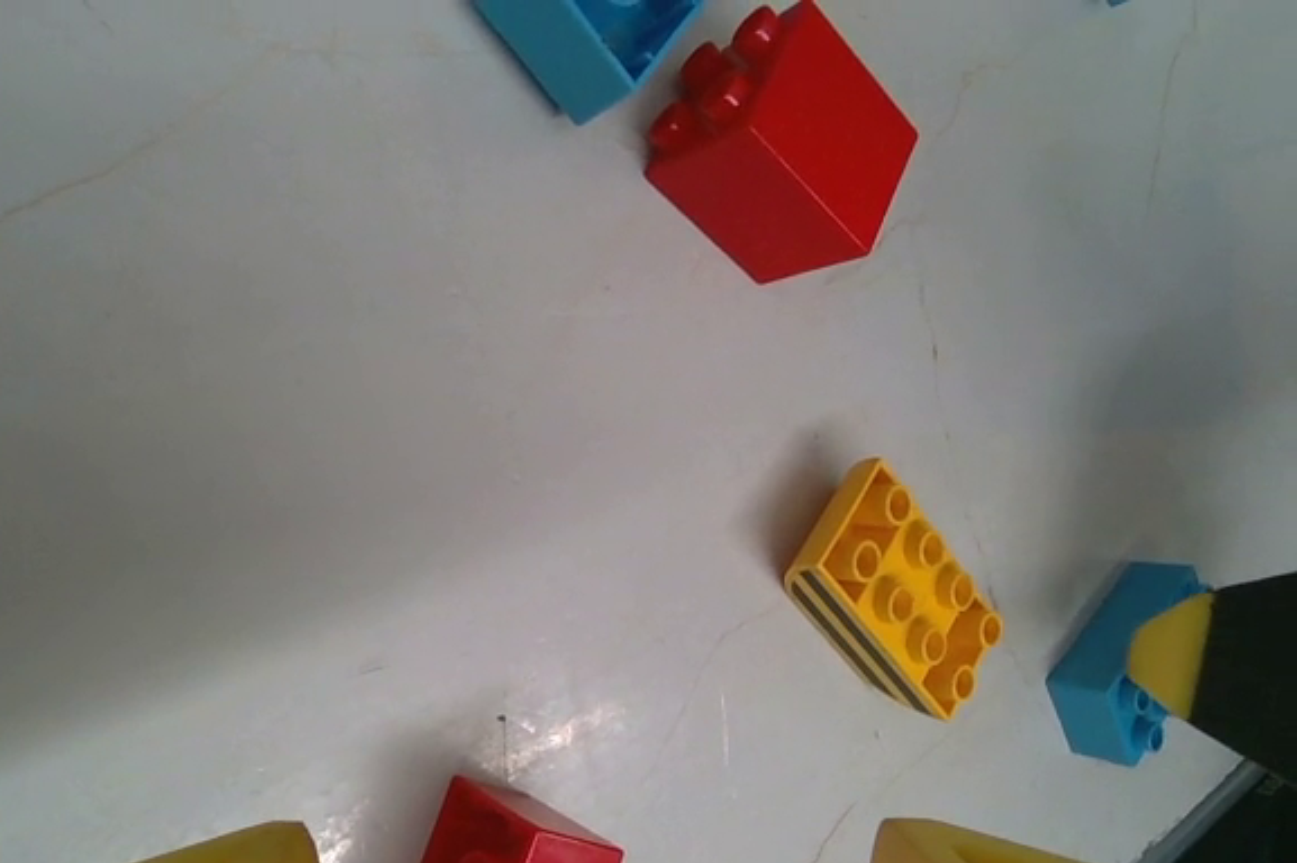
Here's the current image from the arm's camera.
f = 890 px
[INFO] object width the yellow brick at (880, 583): 1.3 inches
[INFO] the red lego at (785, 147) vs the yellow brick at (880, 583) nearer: the red lego
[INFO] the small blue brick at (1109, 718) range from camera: 10.4 inches
